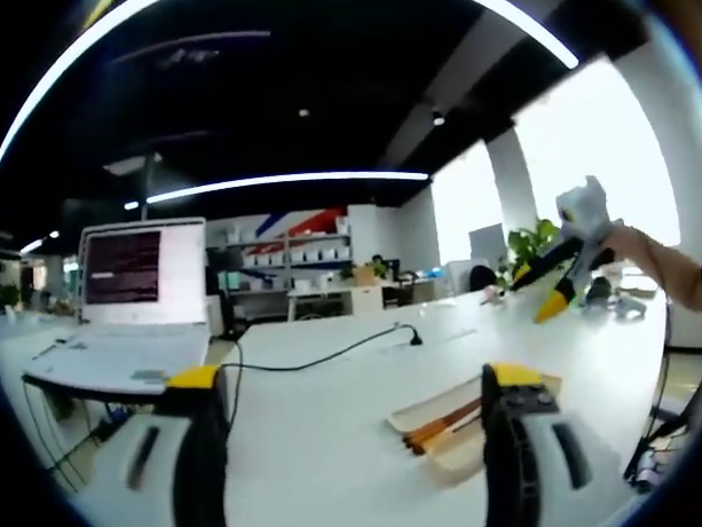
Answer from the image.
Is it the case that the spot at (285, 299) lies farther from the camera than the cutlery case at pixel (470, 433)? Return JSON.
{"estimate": true}

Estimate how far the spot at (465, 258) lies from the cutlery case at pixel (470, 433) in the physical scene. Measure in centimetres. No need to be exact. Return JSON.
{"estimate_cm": 376}

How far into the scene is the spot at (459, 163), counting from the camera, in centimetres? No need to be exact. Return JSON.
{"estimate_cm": 336}

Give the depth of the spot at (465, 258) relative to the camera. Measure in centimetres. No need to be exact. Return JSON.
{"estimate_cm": 356}

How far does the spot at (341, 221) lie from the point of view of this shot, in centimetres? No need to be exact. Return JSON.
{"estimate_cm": 523}

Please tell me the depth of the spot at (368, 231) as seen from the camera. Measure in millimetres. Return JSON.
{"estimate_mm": 5370}

